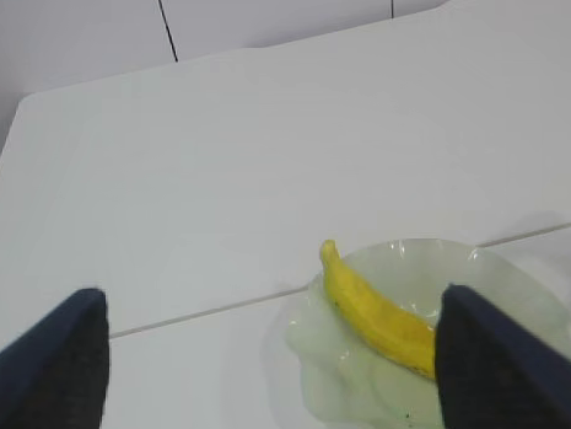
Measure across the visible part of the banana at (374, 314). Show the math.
Physical span ≈ 3.9 cm
Edge pixels: (358, 334), (388, 299)
Apparent span = √((388 - 358)² + (334 - 299)²) = 46 px
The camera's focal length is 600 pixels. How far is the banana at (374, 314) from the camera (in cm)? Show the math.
Depth = focal length · physical span / apparent span = 600 · 3.9 / 46 = 50.9 cm
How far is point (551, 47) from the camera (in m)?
0.91
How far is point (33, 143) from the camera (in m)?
0.95
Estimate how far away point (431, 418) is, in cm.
47.3
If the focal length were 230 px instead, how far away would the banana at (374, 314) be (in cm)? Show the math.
Depth = focal length · physical span / apparent span = 230 · 3.9 / 46 = 19.5 cm
